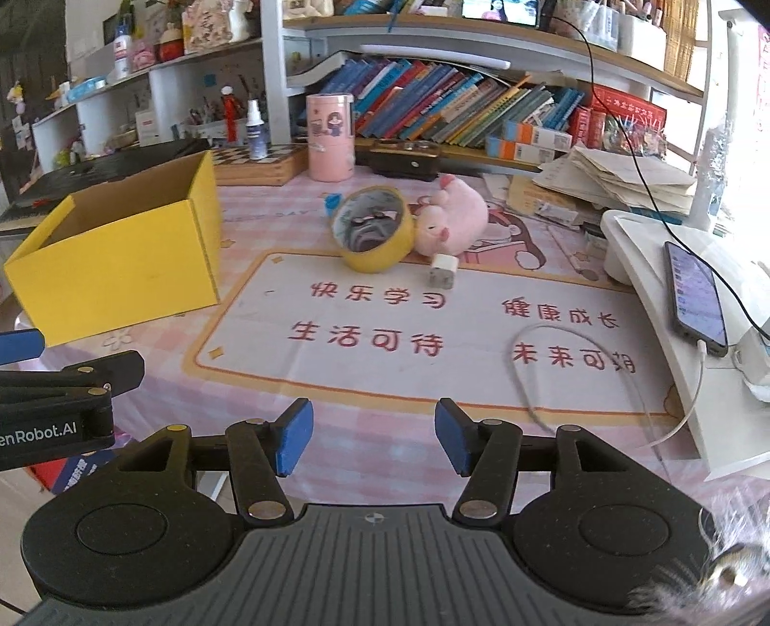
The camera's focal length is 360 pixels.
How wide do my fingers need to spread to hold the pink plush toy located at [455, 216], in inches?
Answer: 2.8 inches
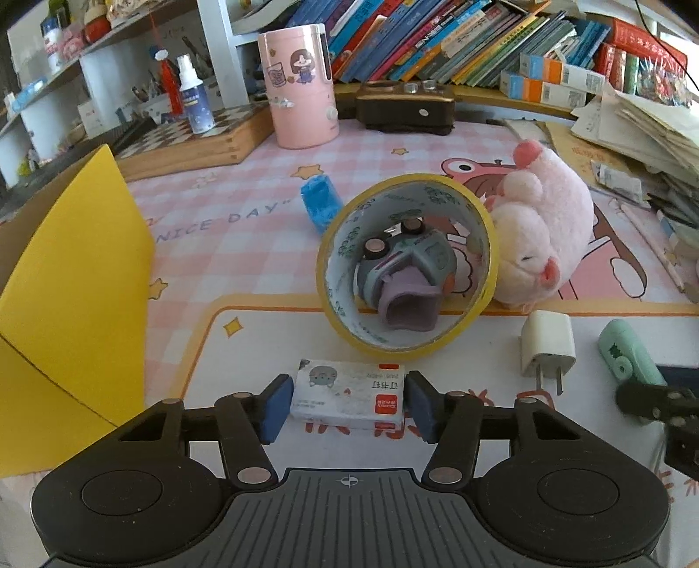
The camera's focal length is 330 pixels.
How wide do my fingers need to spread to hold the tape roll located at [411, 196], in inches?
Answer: 3.5 inches
